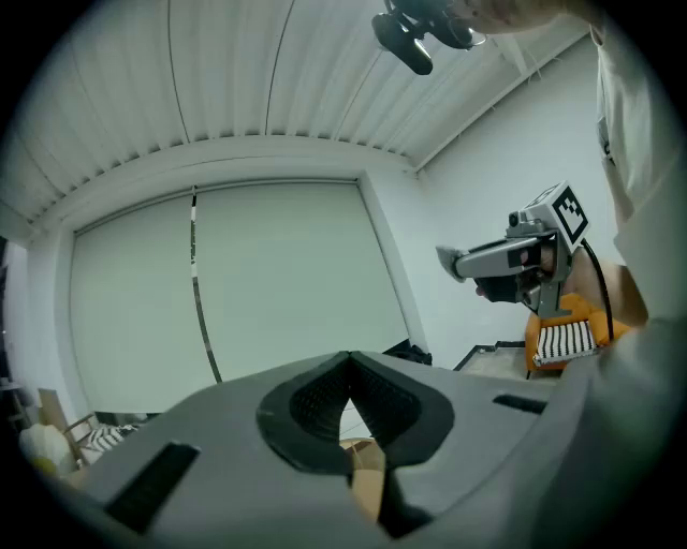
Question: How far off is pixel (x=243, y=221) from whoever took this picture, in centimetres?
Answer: Maybe 128.8 cm.

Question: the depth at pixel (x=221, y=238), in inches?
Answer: Its depth is about 46.6 in.

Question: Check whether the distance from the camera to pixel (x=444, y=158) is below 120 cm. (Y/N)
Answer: N

